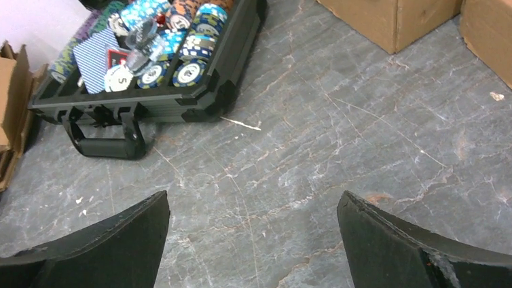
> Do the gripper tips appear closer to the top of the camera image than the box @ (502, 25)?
no
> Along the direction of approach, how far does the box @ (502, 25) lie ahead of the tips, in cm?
13.3 centimetres
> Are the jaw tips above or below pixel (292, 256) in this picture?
above
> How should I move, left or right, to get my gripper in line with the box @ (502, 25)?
right
